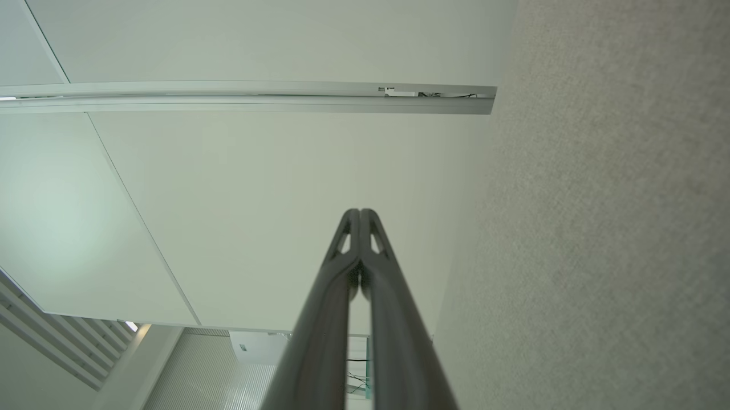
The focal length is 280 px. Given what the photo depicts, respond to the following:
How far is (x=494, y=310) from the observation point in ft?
0.998

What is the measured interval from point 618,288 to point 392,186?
629mm

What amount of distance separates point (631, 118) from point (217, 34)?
2.302ft

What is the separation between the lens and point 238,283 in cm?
103.3

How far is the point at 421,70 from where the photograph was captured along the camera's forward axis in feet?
1.972

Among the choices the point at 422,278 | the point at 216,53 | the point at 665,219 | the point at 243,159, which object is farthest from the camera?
the point at 422,278

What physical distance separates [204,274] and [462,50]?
1.062 metres

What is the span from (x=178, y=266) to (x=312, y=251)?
50.0 cm

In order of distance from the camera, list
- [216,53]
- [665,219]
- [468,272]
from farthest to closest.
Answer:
[216,53] → [468,272] → [665,219]

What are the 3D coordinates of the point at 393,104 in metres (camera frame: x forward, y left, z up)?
(0.651, -0.068, 0.228)

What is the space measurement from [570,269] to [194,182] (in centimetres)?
87.6

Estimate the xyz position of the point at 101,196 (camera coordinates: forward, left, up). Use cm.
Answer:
(82.9, 80.0, 1.7)

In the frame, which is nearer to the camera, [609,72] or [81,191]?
[609,72]

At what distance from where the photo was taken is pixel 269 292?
41.54 inches

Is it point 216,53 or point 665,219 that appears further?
point 216,53

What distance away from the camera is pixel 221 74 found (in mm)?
629

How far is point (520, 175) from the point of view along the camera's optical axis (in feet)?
0.850

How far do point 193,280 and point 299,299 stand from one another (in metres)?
0.399

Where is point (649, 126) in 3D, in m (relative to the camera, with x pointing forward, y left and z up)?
(0.134, -0.144, 0.038)

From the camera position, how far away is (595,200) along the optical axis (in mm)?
169

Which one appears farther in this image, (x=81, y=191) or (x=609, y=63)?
(x=81, y=191)

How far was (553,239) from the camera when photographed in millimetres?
209

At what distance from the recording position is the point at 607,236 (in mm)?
160
